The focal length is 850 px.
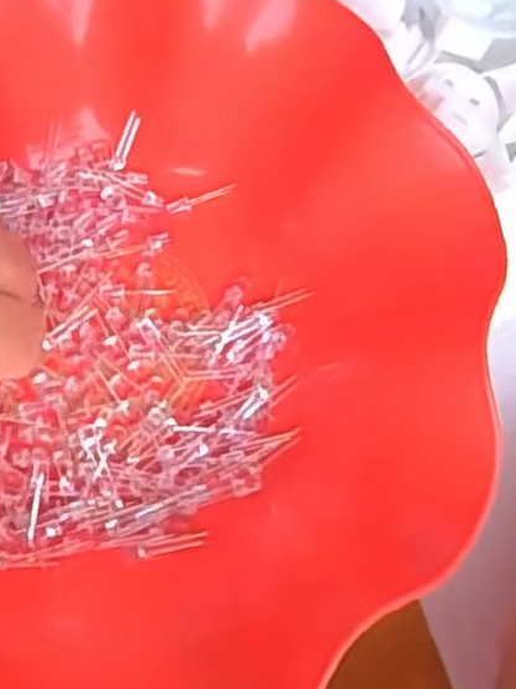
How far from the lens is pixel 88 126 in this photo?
0.288m

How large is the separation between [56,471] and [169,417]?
0.127 feet

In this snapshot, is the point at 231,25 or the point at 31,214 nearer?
the point at 231,25

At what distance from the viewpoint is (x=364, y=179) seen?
0.257m

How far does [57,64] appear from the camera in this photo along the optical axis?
0.277 metres

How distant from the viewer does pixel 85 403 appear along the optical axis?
0.275 metres

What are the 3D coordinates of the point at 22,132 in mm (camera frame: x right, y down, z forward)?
(-82, -74, 286)

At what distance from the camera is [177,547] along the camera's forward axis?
261mm

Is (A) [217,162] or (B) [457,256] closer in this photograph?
(B) [457,256]

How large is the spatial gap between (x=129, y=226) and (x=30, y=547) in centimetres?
10.8

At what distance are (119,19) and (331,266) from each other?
0.108 meters

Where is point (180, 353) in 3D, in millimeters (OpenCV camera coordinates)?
(-26, 2, 281)

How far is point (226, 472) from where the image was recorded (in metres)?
0.271

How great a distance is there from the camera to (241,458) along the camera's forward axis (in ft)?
0.894

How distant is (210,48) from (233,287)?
0.080 m

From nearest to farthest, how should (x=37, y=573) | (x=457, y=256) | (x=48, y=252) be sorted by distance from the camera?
(x=457, y=256)
(x=37, y=573)
(x=48, y=252)

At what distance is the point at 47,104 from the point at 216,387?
11.3 centimetres

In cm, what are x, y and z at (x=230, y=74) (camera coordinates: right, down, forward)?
(-0.9, -9.0, 27.4)

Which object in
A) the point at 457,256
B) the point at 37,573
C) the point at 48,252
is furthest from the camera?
the point at 48,252

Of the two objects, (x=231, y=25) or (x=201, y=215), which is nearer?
(x=231, y=25)

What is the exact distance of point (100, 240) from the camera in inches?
11.39

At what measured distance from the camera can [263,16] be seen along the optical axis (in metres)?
0.256

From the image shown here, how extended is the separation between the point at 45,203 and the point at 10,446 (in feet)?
0.277
